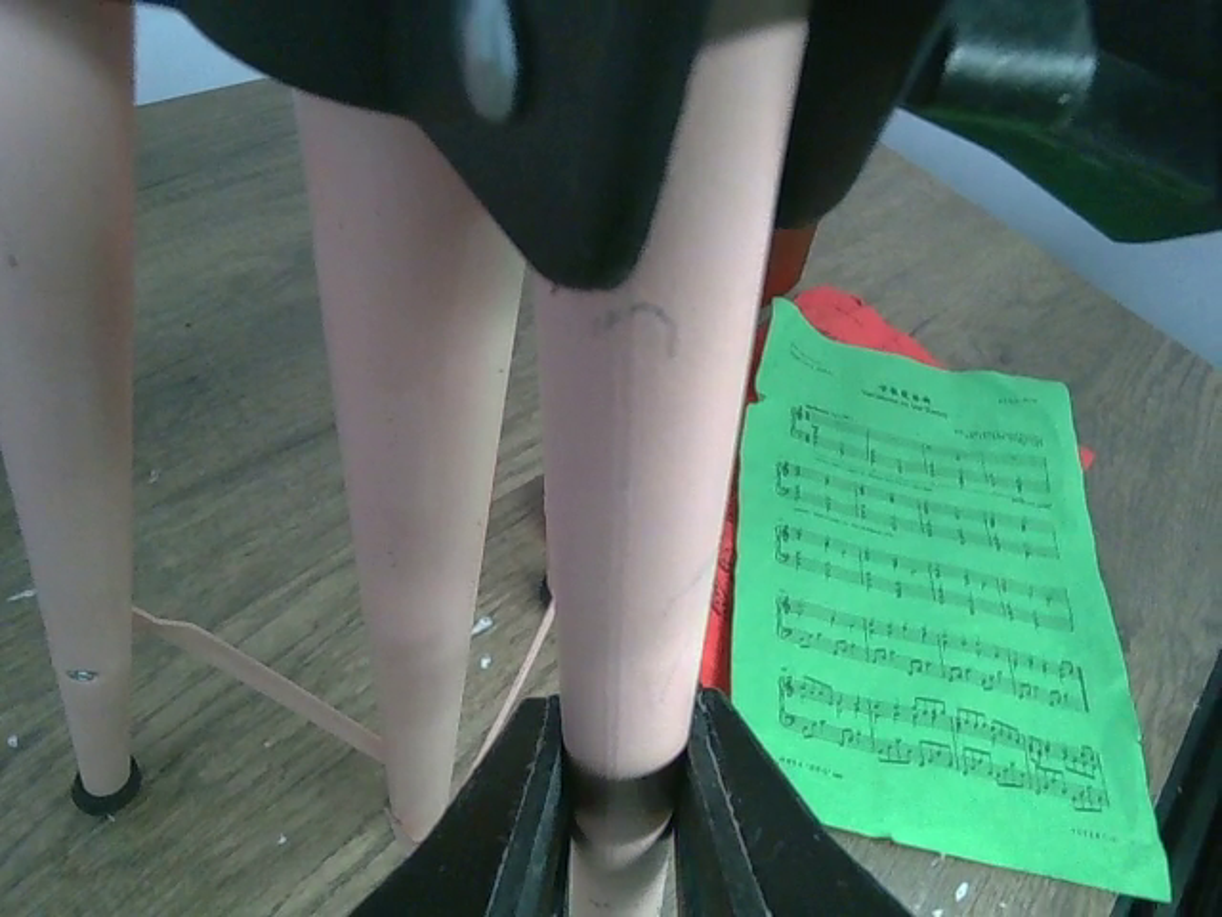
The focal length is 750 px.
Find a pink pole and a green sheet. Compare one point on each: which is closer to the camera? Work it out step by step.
Pink pole: at (642, 362), depth ~ 4.9 cm
Green sheet: at (930, 682), depth ~ 35.7 cm
Depths: 4.9 < 35.7
Closer to the camera: pink pole
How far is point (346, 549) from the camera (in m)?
0.338
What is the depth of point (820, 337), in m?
0.487
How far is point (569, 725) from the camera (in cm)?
7.5
